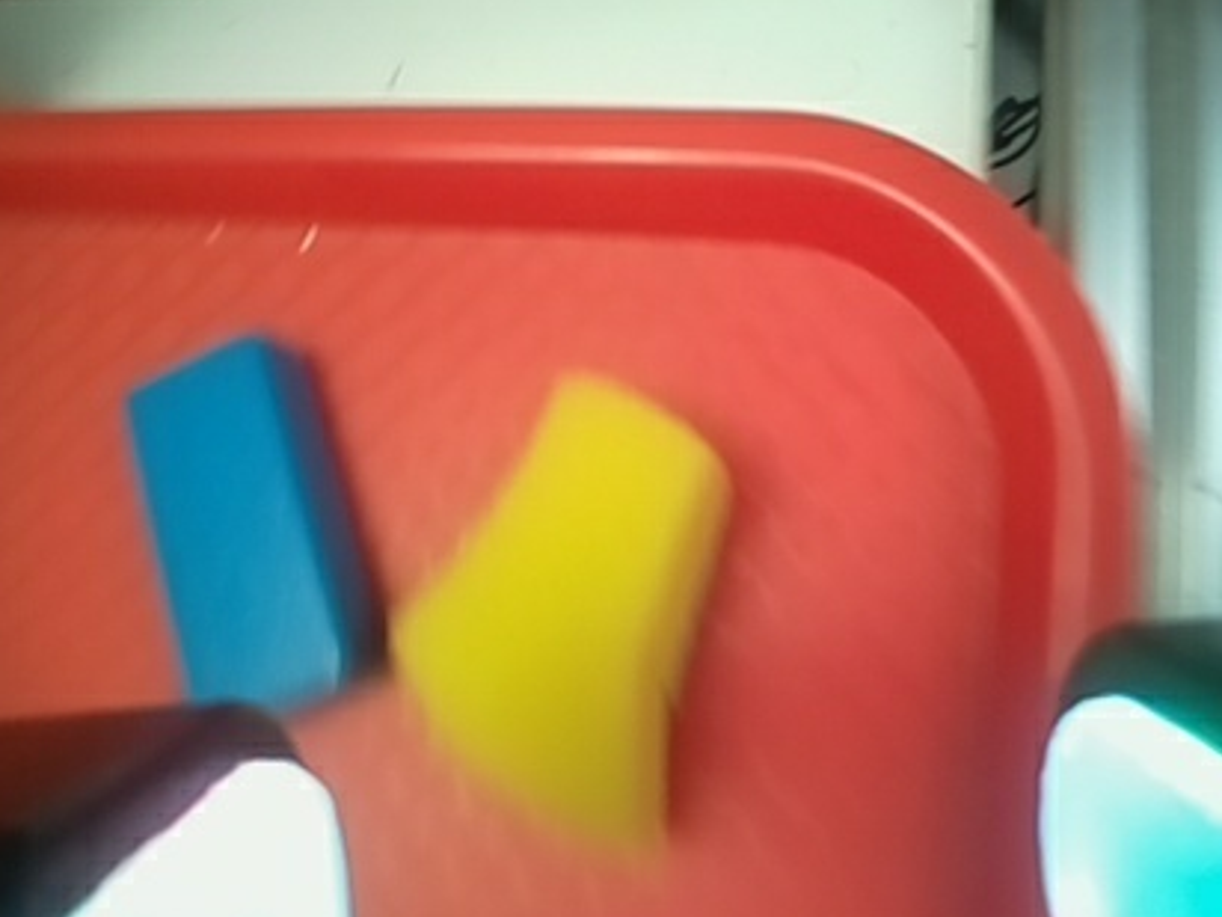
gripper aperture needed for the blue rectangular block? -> 1.2 inches
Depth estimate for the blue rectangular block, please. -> 6.3 inches
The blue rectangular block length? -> 2.5 inches
